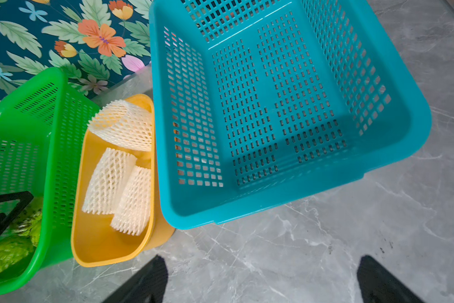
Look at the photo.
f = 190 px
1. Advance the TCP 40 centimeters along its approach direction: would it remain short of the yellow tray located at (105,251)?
No.
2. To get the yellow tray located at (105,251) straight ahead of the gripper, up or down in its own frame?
You'd move down.
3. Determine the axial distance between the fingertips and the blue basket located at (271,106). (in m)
Around 0.252 meters forward.
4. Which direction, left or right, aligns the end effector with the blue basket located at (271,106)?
The blue basket located at (271,106)? right.
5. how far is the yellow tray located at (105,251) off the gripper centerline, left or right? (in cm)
Looks like 24.7 centimeters to the left.
